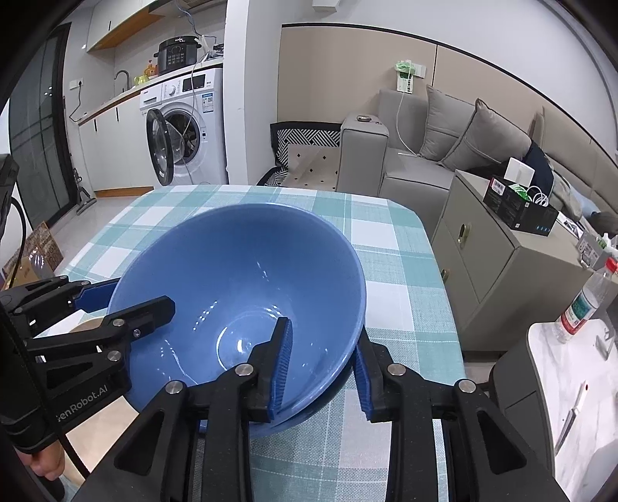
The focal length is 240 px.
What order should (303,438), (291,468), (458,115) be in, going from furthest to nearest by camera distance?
(458,115)
(303,438)
(291,468)

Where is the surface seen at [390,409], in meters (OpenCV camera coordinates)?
(0.022, 0.046, 0.063)

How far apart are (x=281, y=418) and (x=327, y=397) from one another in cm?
2.4

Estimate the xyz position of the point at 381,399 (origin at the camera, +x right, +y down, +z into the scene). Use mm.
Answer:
(20, 43, 66)

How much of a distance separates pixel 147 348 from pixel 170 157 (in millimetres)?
1148

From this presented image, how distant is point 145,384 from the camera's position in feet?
0.348

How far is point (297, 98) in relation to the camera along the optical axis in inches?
52.70

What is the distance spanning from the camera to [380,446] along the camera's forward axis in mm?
154

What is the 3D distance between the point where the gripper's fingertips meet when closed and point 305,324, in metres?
0.043

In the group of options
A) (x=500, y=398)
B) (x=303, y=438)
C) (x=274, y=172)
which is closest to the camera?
(x=303, y=438)

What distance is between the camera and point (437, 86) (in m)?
1.091

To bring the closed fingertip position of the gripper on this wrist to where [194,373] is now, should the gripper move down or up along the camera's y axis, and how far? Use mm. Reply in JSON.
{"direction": "down", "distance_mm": 46}

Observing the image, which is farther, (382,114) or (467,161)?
(382,114)

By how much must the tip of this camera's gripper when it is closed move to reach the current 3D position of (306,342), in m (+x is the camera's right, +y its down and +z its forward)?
(-0.011, 0.017, 0.032)

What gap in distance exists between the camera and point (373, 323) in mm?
255

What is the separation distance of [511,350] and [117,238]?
876 millimetres

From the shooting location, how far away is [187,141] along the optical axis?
1059 mm

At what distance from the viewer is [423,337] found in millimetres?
241

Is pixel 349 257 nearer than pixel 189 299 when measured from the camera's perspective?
Yes

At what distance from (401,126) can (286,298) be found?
147.6 cm

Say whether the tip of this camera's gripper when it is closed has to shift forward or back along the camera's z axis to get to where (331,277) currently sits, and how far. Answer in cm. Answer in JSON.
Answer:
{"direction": "forward", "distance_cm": 2.6}

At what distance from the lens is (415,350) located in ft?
0.748

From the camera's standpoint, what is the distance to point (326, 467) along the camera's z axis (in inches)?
5.51

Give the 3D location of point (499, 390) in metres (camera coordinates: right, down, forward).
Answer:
(0.404, 0.279, 0.364)

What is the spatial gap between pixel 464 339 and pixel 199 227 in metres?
0.645

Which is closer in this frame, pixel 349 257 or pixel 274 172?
pixel 349 257

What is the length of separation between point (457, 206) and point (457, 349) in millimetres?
561
